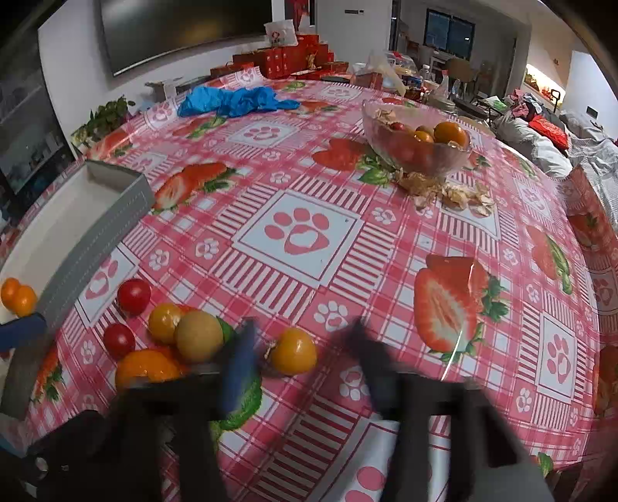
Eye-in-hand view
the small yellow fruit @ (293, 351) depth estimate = 103 millimeters
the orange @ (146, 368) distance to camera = 86 millimeters
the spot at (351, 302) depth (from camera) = 137 millimeters
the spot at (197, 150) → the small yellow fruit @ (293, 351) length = 266 millimeters
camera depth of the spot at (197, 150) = 251 millimeters
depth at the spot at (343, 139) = 254 millimeters
